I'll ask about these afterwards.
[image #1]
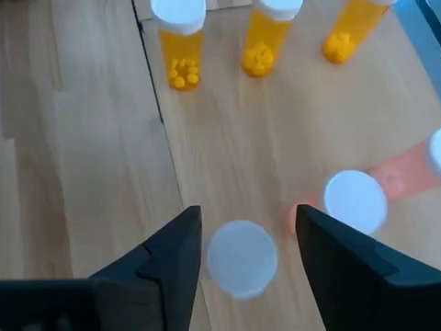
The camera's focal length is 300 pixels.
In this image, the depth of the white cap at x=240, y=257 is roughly 10.5 cm.
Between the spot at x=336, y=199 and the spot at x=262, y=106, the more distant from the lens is the spot at x=262, y=106.
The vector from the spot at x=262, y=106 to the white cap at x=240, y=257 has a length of 11.7 cm.
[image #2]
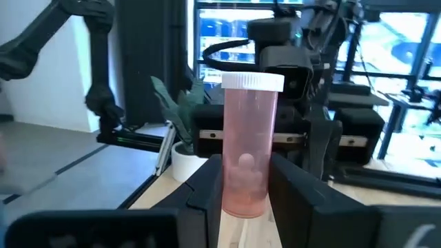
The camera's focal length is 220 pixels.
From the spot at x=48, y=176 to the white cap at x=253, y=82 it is 98.3 cm.
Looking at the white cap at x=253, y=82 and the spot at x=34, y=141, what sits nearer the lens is the white cap at x=253, y=82.
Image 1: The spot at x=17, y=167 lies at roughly 31.3 cm from the camera.
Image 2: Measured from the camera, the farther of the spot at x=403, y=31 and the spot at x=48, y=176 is the spot at x=403, y=31.
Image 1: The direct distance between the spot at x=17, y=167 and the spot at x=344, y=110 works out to 32.0 cm.
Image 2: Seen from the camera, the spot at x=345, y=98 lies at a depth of 88.5 cm.
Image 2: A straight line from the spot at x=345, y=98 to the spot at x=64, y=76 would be 308.6 cm long.
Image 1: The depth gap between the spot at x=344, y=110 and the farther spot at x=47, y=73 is 15.0 cm.
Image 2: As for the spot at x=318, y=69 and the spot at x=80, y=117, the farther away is the spot at x=80, y=117.
